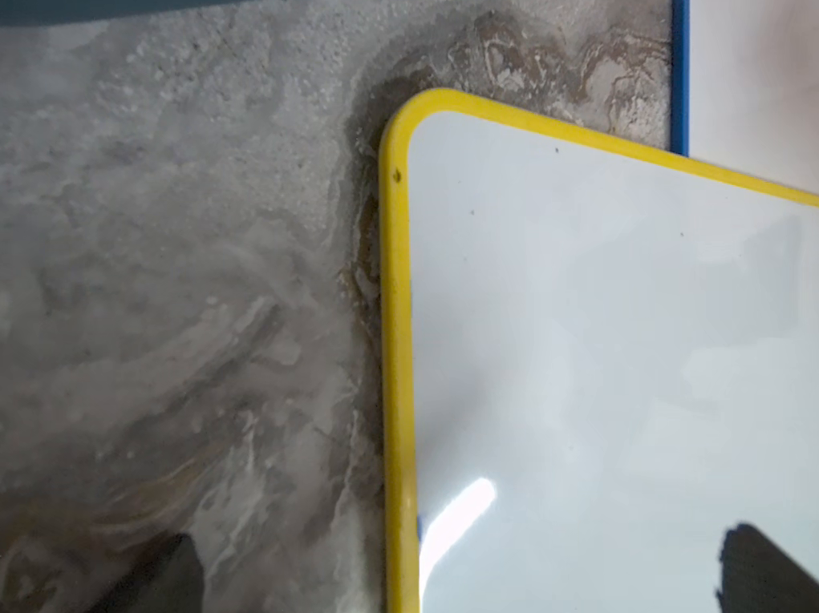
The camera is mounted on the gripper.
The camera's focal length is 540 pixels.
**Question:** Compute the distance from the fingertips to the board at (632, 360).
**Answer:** Around 9.8 cm.

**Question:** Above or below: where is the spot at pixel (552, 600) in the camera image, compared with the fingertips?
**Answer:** Below.

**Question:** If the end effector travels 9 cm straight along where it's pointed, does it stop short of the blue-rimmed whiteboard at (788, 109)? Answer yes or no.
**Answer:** Yes.

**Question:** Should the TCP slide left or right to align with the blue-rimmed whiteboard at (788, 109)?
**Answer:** Right.

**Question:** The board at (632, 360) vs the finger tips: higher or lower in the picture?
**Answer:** Higher.

